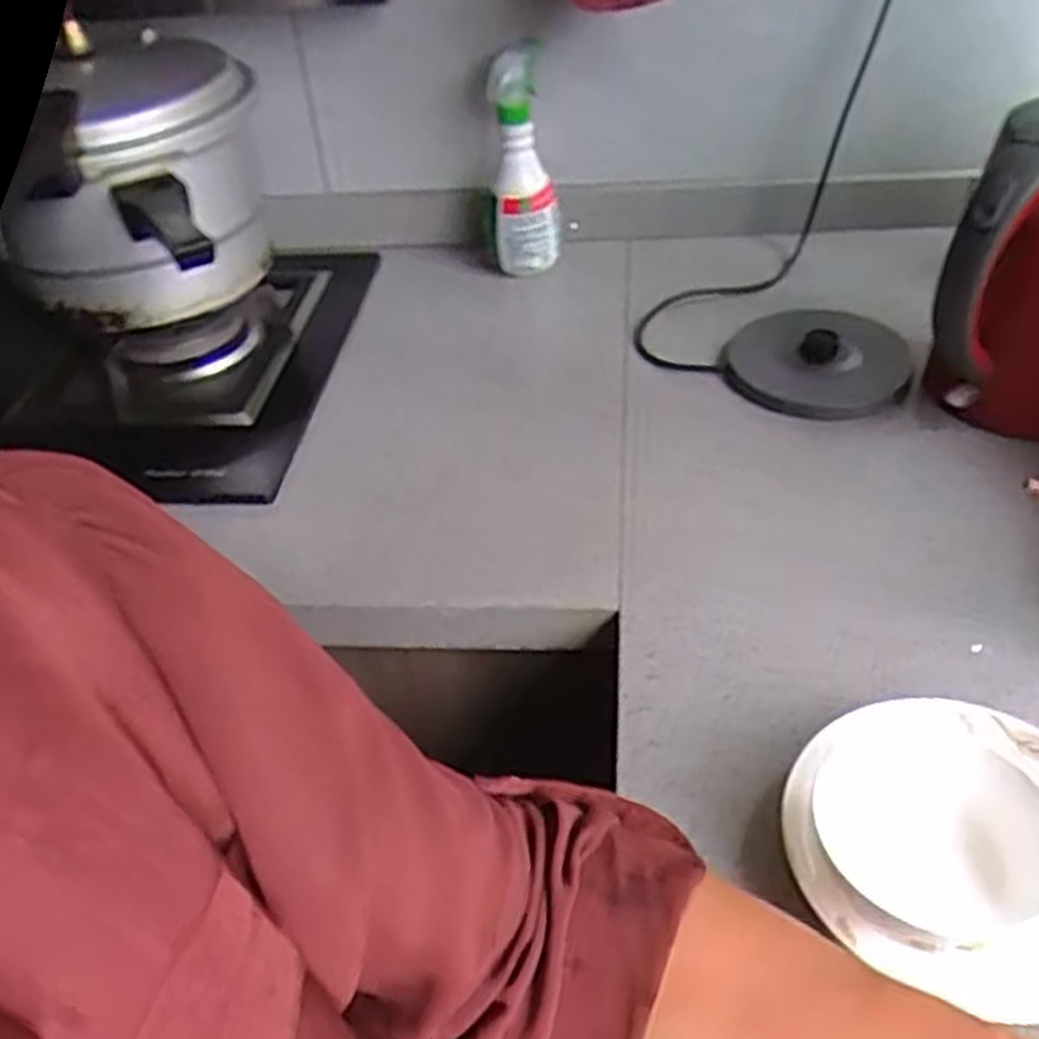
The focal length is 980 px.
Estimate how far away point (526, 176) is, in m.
1.020
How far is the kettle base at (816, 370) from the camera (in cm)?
91.4
